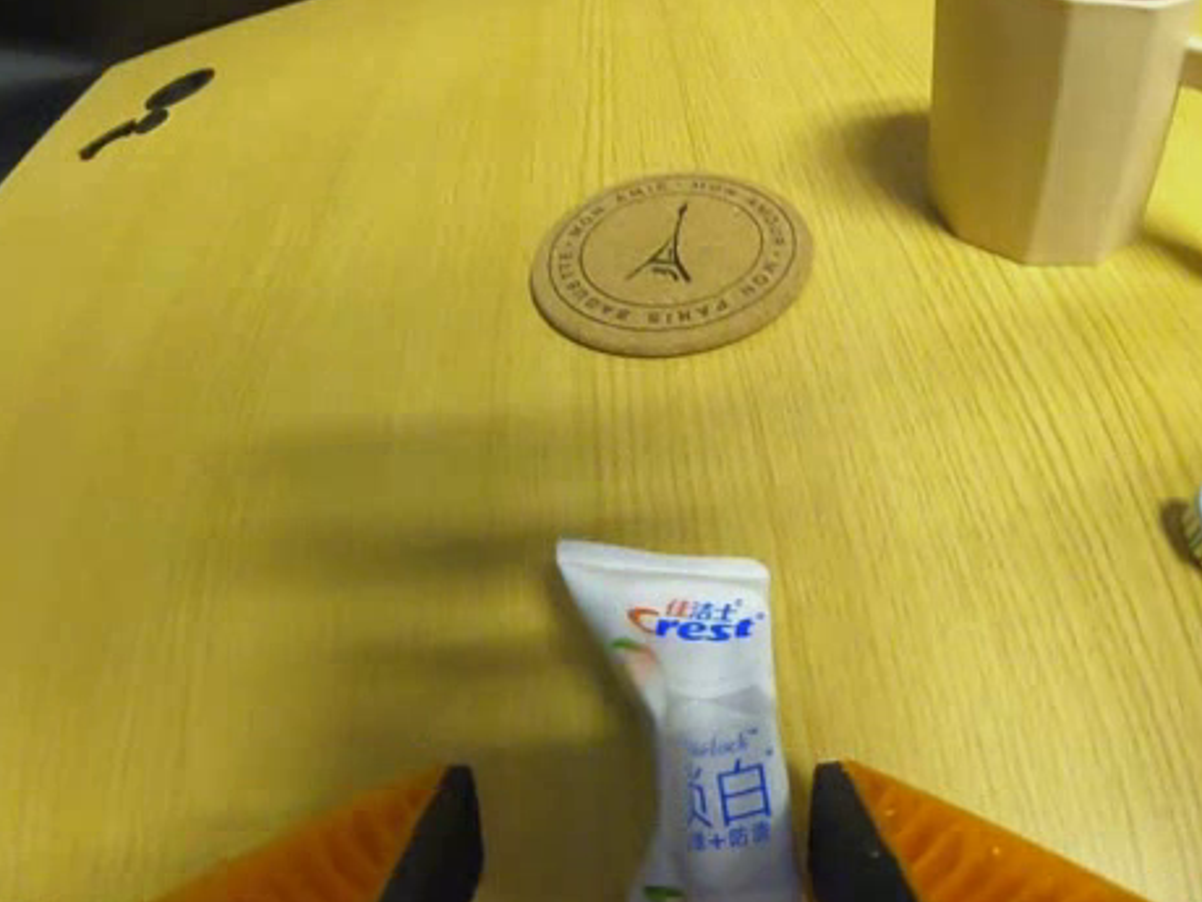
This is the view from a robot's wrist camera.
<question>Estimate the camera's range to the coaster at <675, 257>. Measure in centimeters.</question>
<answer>26.9 cm from the camera.</answer>
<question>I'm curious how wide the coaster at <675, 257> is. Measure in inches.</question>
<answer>It measures about 3.6 in.</answer>
